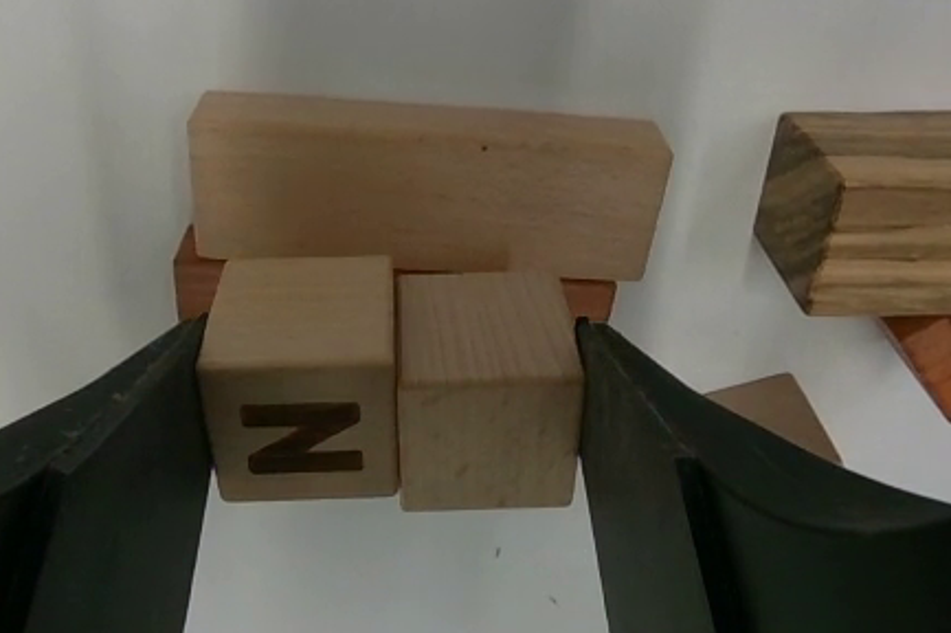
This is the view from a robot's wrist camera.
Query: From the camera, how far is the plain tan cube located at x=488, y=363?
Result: Maybe 5.2 in.
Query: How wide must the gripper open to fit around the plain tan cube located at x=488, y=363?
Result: I'd say 1.1 in.
